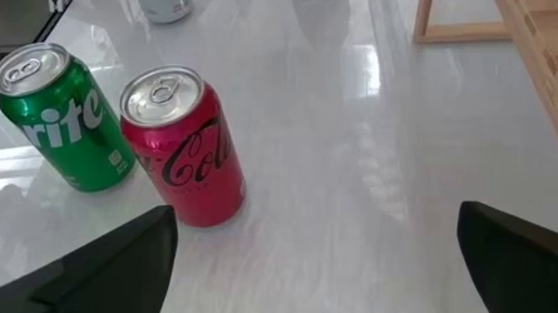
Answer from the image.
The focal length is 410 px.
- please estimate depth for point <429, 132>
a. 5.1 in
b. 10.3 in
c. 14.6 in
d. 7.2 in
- c
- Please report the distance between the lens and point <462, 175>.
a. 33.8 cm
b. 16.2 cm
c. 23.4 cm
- a
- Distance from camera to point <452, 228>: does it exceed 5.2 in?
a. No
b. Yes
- b
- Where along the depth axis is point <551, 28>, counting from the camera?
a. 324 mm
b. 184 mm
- b
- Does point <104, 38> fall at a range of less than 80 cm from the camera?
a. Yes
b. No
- a
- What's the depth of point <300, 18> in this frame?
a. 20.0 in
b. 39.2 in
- a
